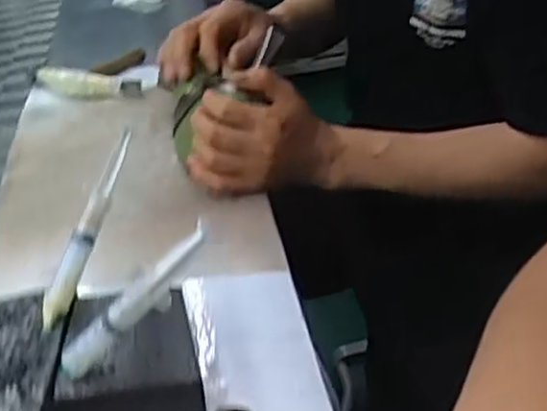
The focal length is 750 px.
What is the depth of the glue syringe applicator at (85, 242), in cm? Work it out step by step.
Opposite edges: (126, 128), (45, 331)
Physical size across the line of sight ≈ 15.1 cm
Apparent size = √((126 − 45)² + (331 − 128)²) = 219 px
Distance = focal length × physical size ÷ apparent size = 750 × 15.1 ÷ 219 = 51.7 cm
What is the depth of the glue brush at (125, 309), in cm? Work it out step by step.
Opposite edges: (205, 230), (63, 372)
Physical size across the line of sight ≈ 11.4 cm
Apparent size = √((205 − 63)² + (372 − 230)²) = 201 px
Distance = focal length × physical size ÷ apparent size = 750 × 11.4 ÷ 201 = 42.5 cm
